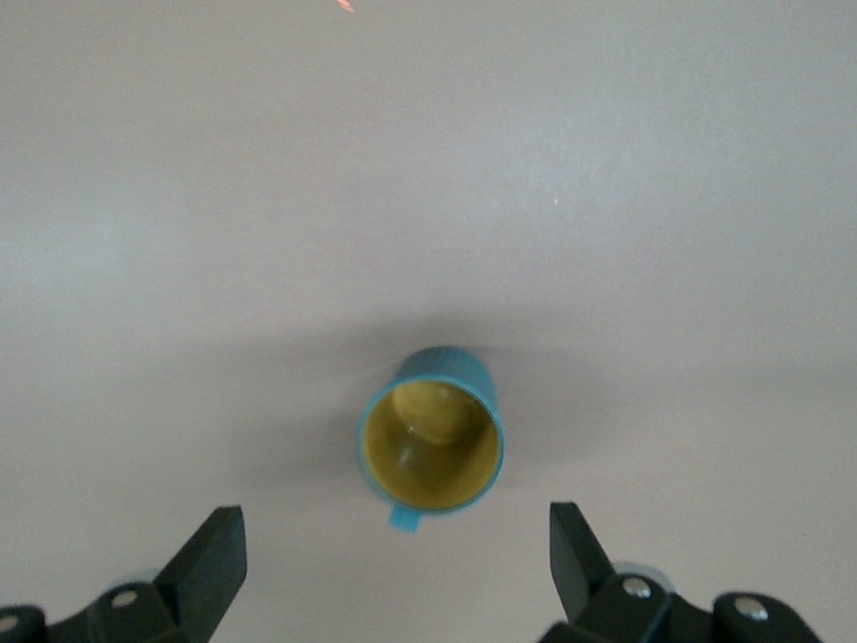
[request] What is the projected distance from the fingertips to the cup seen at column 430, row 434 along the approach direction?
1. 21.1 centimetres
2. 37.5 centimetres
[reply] 1
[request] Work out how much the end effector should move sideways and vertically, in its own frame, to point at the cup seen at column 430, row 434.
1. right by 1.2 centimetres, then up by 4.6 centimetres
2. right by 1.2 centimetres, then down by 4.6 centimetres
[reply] 2
